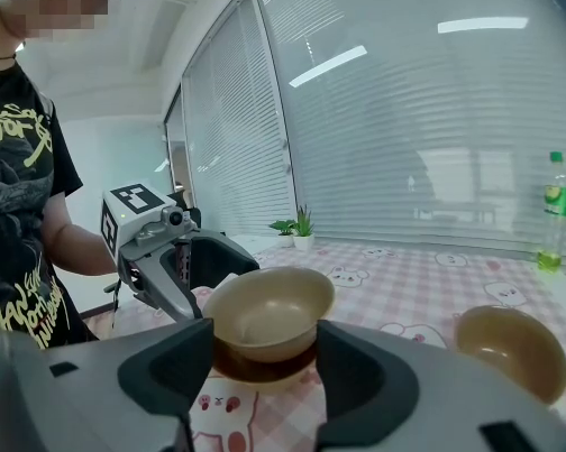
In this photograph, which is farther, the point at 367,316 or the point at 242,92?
the point at 242,92

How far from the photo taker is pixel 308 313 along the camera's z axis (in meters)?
0.13

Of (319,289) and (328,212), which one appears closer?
(319,289)

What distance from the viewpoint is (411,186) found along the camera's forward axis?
16.01 inches

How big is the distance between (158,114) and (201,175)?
1636 millimetres

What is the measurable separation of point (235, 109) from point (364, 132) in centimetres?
70.2

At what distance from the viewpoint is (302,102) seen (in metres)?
0.56

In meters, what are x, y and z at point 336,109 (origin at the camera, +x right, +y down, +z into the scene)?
(0.178, -0.380, 0.492)

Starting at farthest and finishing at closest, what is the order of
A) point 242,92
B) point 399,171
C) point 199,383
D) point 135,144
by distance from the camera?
point 135,144 > point 242,92 > point 399,171 > point 199,383

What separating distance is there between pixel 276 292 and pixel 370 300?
0.577 feet

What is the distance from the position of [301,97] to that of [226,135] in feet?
1.75

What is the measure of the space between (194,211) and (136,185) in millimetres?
930

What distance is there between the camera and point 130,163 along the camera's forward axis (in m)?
1.59

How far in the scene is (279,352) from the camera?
0.309 feet

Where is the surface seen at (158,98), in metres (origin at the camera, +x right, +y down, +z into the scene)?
(-1.678, -1.852, 1.720)

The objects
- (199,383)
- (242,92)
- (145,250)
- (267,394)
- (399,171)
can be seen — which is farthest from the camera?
(242,92)

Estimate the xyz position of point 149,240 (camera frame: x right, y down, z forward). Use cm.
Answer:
(-14.7, 1.4, 15.4)

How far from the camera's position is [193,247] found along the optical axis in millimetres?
204

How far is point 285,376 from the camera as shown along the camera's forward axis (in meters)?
0.10

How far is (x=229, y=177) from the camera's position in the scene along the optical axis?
3.152 feet

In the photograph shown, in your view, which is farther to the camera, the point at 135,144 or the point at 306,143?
the point at 135,144

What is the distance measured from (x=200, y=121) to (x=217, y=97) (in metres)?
0.28

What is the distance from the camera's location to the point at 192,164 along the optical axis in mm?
1312
